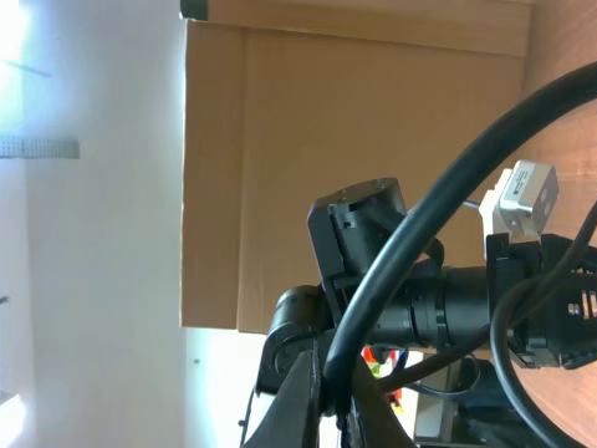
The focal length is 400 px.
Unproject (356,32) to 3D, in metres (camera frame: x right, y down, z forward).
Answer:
(0.126, -0.412, 0.859)

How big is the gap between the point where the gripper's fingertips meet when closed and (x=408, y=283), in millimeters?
197

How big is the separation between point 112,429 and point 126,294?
2.758ft

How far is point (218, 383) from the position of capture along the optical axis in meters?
2.40

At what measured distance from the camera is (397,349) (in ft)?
0.96

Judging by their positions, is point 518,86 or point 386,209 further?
point 518,86

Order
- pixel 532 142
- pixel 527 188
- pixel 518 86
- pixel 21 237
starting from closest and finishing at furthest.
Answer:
pixel 527 188 → pixel 532 142 → pixel 518 86 → pixel 21 237

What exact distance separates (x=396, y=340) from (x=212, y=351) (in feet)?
7.46

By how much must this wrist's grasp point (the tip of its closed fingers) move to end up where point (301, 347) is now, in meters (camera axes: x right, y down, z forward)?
(-0.005, 0.051, 0.187)

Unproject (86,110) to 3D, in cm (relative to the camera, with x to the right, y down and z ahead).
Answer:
(-114.8, -62.0, 228.6)

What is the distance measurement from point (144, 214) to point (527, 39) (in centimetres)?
205.4

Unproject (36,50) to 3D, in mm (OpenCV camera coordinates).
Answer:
(-1398, -932, 2270)

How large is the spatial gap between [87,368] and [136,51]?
1.82 meters

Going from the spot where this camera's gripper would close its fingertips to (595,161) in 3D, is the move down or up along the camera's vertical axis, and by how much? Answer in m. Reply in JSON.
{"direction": "up", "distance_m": 0.130}

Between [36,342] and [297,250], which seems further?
[36,342]

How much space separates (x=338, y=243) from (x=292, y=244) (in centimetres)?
66.3

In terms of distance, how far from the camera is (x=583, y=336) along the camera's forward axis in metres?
0.20

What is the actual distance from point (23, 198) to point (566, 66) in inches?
100.46

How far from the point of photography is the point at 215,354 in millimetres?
2381

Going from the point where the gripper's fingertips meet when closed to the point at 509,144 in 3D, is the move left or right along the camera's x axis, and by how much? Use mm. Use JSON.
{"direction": "right", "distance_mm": 35}

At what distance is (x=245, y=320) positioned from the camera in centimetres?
98.0

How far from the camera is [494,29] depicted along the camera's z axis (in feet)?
2.68

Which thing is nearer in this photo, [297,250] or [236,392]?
[297,250]

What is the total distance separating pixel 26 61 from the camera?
2280mm

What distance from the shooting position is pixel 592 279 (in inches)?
8.19

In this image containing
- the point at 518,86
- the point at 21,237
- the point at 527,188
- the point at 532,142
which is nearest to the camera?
the point at 527,188

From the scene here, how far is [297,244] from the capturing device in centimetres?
94.3
